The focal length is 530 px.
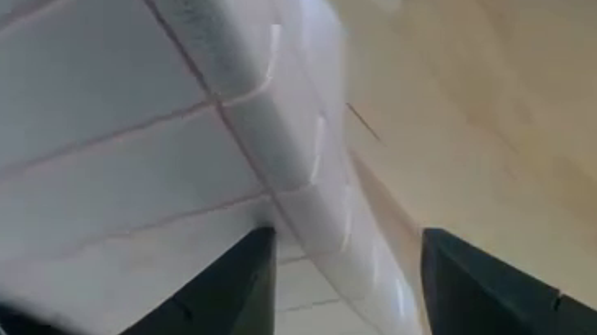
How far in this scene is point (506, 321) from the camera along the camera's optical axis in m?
0.069

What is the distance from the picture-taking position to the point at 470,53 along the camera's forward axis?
201 millimetres

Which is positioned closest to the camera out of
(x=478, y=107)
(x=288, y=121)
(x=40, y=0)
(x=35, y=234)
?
(x=40, y=0)

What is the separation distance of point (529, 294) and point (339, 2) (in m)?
0.165

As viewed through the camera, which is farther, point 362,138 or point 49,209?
point 362,138

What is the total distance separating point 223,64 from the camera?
8.6cm

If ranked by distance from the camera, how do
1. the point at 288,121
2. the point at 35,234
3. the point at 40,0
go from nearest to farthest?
the point at 40,0 < the point at 288,121 < the point at 35,234

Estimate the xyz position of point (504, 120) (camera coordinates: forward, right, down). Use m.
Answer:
(0.199, 0.078, -0.018)

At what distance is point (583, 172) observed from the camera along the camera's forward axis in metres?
0.193

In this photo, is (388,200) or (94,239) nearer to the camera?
(94,239)

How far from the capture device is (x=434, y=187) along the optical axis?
0.209 meters

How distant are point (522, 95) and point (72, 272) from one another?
162 mm

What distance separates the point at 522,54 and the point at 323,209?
12.2 centimetres

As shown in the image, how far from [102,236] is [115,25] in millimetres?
58

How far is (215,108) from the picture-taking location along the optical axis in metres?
0.093

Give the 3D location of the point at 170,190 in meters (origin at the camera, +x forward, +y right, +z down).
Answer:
(0.109, -0.026, 0.005)

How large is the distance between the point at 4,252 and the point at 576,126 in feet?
0.613

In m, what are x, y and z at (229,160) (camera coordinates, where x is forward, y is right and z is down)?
(0.102, -0.013, -0.001)

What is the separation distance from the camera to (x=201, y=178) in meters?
0.106

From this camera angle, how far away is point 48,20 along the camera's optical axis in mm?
80

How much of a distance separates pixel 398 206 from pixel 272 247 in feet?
0.406

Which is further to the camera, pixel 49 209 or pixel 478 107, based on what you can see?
pixel 478 107

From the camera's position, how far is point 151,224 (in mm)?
118
